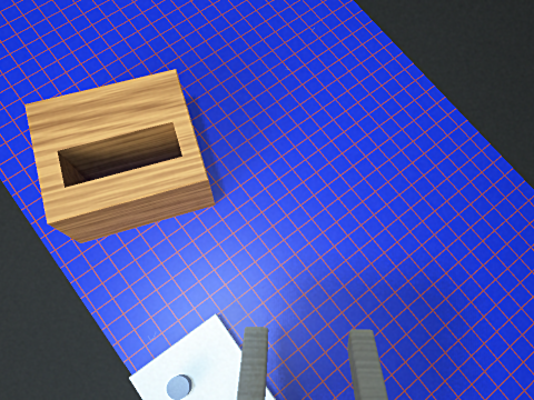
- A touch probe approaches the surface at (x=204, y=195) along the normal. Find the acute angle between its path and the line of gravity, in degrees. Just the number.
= 90
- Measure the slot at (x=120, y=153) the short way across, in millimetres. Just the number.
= 17
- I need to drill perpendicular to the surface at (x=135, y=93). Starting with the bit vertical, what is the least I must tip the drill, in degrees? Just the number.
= 0
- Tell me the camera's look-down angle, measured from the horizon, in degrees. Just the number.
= 73
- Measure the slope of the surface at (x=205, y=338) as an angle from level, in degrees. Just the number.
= 0
